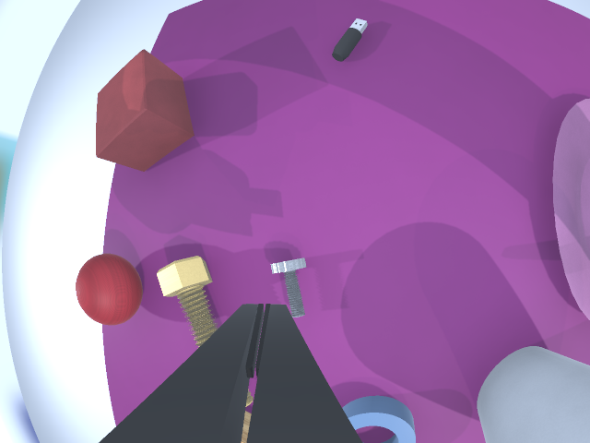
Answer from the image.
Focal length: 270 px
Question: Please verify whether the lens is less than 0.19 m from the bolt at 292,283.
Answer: Yes

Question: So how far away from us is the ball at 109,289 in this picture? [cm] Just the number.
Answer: 14.9

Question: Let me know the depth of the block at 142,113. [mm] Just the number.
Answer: 141

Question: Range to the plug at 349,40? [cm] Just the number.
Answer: 14.6

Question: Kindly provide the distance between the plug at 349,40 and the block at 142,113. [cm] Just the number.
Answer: 14.2

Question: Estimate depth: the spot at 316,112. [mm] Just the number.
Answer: 160

